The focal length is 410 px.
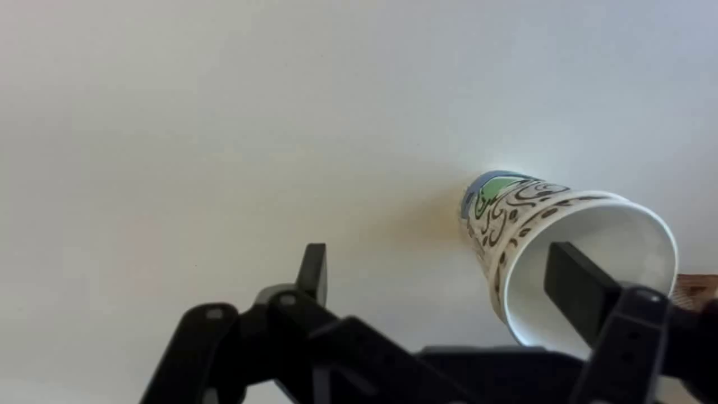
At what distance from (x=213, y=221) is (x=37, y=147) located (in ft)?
0.419

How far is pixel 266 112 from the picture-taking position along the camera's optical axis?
11.39 inches

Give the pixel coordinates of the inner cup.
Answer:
(605,241)

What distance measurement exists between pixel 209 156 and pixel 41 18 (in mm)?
131

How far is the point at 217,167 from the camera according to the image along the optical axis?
0.983 feet

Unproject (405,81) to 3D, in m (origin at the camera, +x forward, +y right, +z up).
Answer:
(0.288, 0.031, 0.086)

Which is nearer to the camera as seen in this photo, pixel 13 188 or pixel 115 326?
pixel 13 188

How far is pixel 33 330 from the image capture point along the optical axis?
333 millimetres

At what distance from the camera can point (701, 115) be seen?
30.9 cm

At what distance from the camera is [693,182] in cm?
32.7

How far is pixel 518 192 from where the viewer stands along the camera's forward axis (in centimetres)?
24.0

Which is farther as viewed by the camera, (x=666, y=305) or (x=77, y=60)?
(x=77, y=60)

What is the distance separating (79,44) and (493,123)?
286 millimetres

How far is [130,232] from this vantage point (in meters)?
0.311

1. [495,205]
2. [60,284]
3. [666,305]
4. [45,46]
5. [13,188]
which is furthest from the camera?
[60,284]

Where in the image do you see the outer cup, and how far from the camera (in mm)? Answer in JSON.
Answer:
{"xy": [500, 208], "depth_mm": 240}

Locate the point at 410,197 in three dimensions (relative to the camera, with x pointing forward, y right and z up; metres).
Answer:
(0.316, 0.038, 0.005)

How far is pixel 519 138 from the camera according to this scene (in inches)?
12.07
